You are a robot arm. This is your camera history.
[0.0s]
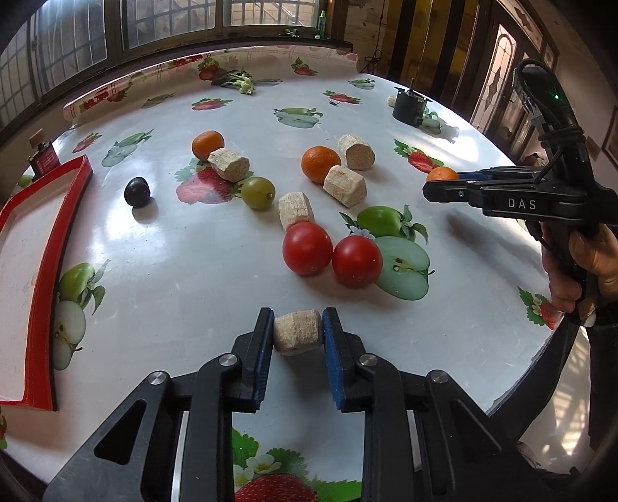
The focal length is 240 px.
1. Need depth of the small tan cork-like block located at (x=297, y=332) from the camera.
Around 106 mm.
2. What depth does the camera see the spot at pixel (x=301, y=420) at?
Around 99 mm.
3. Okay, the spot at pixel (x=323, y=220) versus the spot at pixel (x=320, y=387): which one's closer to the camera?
The spot at pixel (x=320, y=387).
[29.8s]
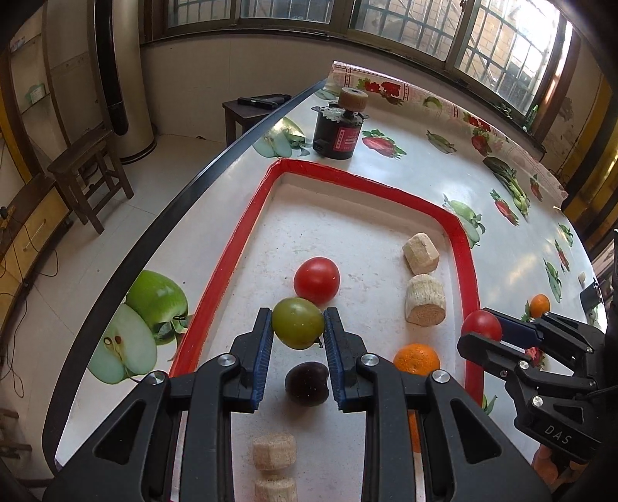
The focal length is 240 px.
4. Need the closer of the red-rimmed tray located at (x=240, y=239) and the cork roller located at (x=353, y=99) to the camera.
The red-rimmed tray.
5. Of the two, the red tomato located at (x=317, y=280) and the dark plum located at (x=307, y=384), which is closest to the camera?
The dark plum.
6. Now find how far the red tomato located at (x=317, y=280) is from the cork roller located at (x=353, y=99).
Around 212 mm.
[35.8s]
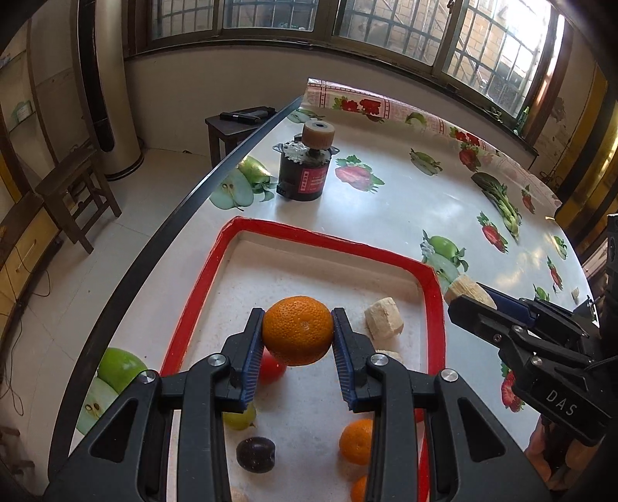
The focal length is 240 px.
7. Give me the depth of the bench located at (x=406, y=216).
Around 292 mm.
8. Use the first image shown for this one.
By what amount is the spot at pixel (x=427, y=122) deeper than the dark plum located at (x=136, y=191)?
Around 197 mm.
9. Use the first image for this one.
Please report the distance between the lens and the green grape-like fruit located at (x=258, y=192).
Around 172 mm.
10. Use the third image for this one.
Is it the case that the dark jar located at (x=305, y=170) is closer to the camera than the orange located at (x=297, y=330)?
Nope.
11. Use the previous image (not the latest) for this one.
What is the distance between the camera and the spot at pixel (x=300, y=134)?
Around 291 mm.
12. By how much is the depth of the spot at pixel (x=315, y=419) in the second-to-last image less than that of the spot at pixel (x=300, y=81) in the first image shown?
357 mm.
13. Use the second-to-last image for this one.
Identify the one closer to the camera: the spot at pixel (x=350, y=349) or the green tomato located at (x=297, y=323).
The spot at pixel (x=350, y=349).
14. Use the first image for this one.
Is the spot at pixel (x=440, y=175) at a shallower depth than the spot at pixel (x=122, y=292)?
Nope.
